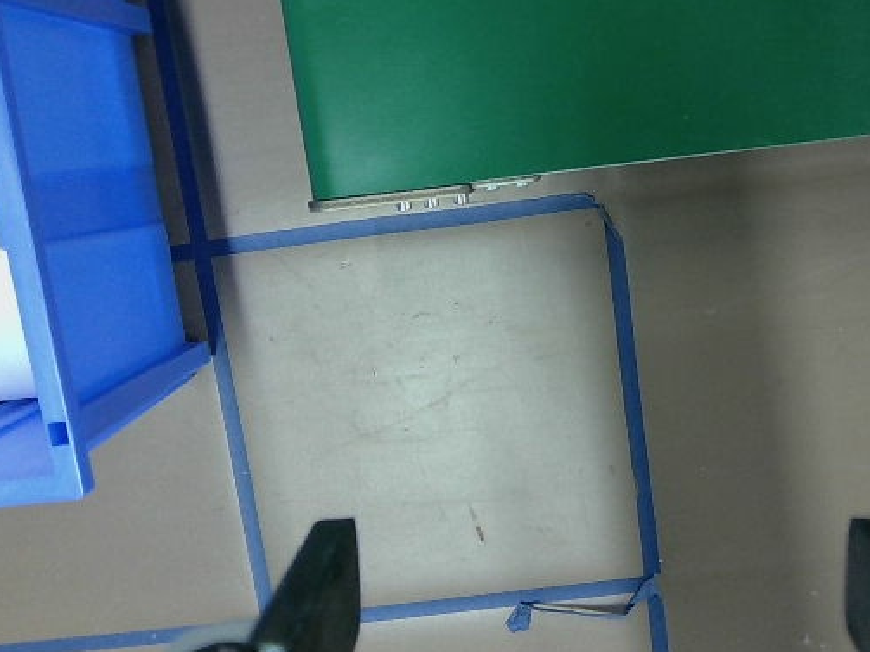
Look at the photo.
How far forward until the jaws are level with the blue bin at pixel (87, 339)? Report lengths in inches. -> 8 inches
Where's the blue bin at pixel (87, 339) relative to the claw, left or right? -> left
